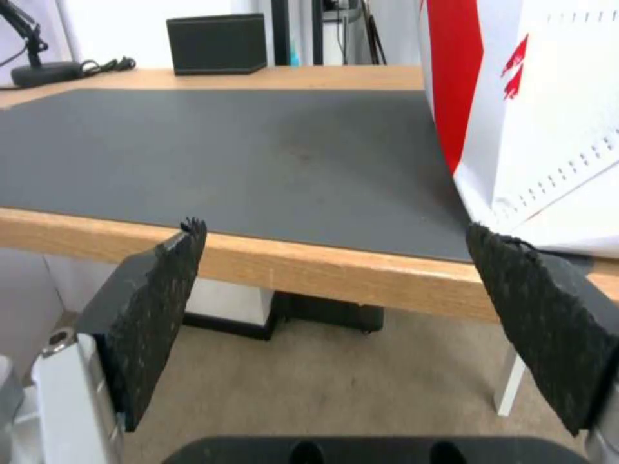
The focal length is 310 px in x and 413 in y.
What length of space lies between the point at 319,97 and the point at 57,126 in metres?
0.401

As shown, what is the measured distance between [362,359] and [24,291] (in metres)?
1.245

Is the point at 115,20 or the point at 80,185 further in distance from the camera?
the point at 115,20

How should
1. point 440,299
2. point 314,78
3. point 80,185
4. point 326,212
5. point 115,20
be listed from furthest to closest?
point 115,20 > point 314,78 > point 80,185 > point 326,212 > point 440,299

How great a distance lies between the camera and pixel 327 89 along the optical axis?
0.571 m

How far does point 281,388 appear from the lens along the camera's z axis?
41.71 inches

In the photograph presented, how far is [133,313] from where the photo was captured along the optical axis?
0.080 metres

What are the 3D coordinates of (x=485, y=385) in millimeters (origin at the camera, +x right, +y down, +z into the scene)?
(581, 397, 1035)

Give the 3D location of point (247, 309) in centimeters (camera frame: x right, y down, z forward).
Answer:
(-23.4, 23.5, 119.8)

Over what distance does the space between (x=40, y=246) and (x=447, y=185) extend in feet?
1.153

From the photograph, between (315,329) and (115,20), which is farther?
(315,329)

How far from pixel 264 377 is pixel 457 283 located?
101.1 centimetres

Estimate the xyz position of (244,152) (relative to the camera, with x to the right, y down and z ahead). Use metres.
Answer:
(-0.074, -0.063, 0.357)

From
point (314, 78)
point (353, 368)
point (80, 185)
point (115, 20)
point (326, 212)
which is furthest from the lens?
point (353, 368)

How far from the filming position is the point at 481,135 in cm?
20.9

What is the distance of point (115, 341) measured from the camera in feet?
0.243

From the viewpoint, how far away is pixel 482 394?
1012 mm

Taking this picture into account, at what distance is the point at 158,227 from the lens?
0.816ft

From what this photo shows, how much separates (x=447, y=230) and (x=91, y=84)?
0.847 metres

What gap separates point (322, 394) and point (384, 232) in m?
0.911

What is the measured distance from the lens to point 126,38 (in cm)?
91.7

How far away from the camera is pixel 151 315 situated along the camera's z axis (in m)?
0.089

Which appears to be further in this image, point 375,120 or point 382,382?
point 382,382
